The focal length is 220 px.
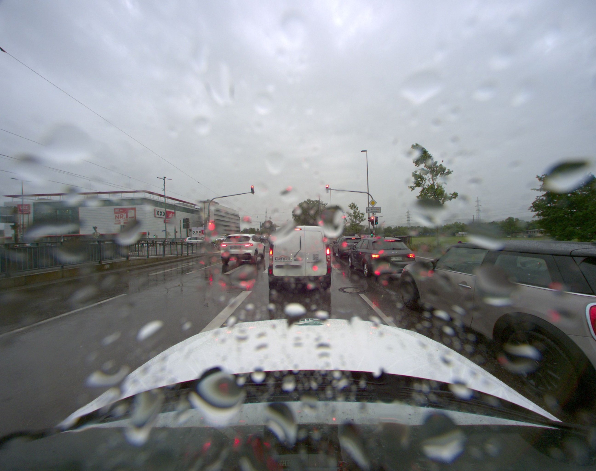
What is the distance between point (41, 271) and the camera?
723 centimetres

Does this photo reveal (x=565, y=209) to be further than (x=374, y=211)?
Yes

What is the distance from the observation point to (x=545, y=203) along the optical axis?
3134cm

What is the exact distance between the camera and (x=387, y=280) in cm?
725

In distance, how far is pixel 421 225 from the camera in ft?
71.1

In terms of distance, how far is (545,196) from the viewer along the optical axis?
97.7ft

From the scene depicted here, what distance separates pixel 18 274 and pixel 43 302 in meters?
1.10

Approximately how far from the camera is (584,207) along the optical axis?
29.7 m

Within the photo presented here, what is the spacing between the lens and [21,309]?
6.61 metres

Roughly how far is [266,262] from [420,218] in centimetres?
2012

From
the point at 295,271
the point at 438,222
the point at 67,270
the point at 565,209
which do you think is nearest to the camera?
the point at 295,271

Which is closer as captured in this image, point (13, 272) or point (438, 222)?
point (13, 272)

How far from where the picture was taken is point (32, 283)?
269 inches

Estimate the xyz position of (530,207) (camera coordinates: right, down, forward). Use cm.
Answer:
(3211, -370, 3131)

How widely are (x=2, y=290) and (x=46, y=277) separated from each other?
4.02 feet

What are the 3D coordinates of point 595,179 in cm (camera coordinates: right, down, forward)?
(3571, -653, 2717)

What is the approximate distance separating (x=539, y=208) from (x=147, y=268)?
44595mm

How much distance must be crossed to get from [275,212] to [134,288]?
976cm

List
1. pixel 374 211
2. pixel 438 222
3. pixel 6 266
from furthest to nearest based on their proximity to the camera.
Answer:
pixel 374 211 > pixel 438 222 > pixel 6 266

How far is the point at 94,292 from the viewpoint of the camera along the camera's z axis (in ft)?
29.3

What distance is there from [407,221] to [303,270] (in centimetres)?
1935

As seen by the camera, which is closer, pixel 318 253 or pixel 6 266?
pixel 318 253

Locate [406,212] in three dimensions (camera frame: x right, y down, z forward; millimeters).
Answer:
(10365, -2118, 22076)
